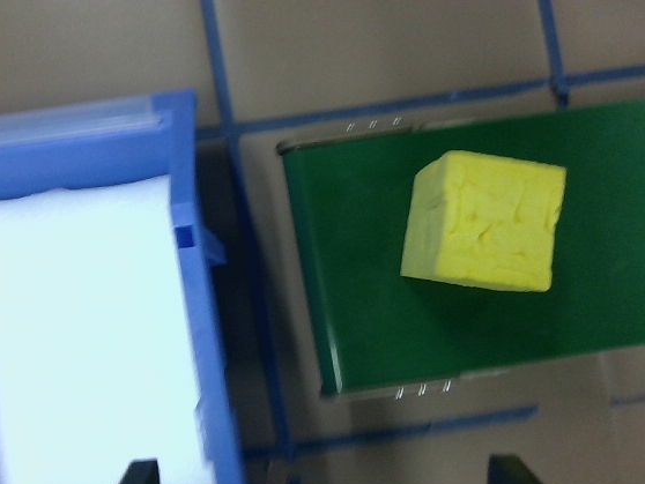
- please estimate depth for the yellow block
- The yellow block sits about 26.9 centimeters away.
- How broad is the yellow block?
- 7.7 centimeters wide.
